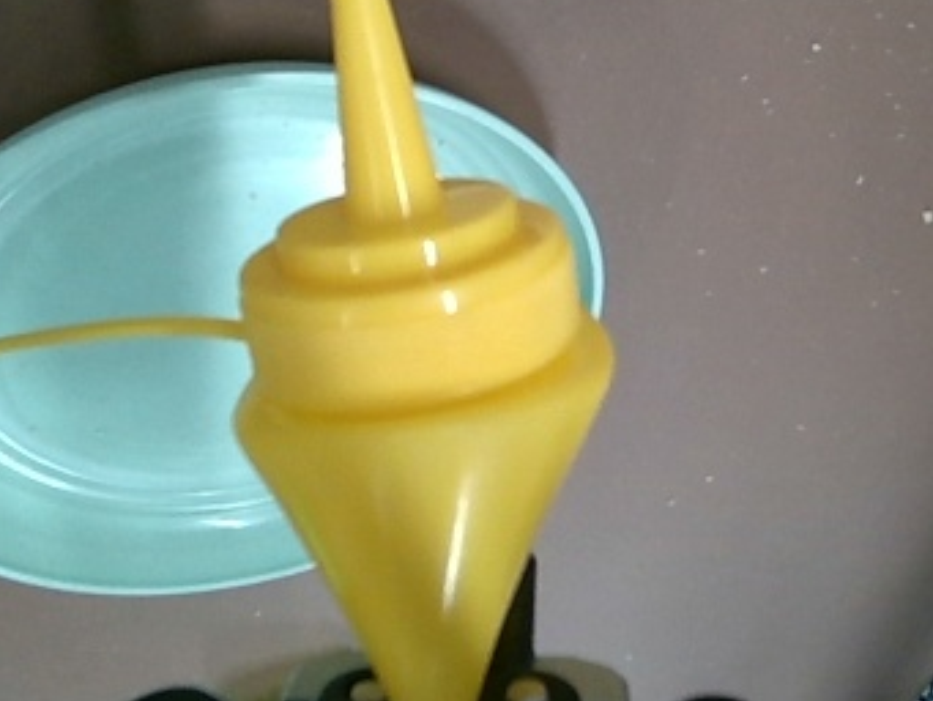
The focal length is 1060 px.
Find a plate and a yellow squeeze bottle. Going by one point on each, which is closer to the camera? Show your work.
Plate: pixel (80, 469), depth ~ 31.1 cm
Yellow squeeze bottle: pixel (430, 360), depth ~ 11.1 cm
Comparison: 11.1 < 31.1
Answer: yellow squeeze bottle
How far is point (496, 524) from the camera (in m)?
0.116
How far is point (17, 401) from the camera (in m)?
0.287
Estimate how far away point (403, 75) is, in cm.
11.9
